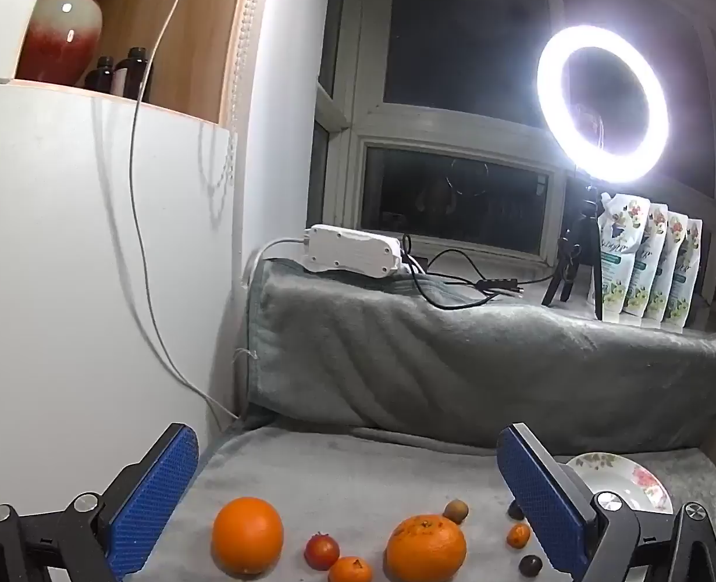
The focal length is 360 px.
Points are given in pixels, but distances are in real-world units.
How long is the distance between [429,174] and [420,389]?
0.895m

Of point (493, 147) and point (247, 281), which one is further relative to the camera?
point (493, 147)

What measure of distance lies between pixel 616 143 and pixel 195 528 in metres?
0.769

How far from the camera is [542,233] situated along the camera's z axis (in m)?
1.116

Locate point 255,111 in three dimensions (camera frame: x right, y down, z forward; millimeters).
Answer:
(-131, -237, 412)

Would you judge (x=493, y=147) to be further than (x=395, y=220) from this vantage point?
No

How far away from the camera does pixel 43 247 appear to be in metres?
0.160

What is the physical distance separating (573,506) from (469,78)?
1.251m

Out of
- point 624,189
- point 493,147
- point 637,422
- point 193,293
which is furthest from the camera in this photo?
point 493,147

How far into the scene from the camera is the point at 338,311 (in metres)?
0.435

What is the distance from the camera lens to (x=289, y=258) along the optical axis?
0.527m

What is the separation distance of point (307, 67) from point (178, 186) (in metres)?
0.424

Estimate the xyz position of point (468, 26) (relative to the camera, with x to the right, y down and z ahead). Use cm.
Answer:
(38.9, -93.6, 95.4)

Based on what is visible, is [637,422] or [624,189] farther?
[624,189]

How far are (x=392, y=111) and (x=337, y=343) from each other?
2.970 feet

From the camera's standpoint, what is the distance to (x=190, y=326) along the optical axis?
14.06 inches

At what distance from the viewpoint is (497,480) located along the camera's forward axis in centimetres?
38.1

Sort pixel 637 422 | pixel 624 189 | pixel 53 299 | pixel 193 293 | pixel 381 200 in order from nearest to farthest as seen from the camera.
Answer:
pixel 53 299 → pixel 193 293 → pixel 637 422 → pixel 624 189 → pixel 381 200

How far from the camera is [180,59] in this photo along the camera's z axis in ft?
1.163

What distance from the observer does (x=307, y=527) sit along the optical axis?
300mm

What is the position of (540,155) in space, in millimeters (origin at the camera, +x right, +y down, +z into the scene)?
(605, -462, 1019)

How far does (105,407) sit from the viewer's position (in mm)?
224

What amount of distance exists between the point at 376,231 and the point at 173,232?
95.6cm
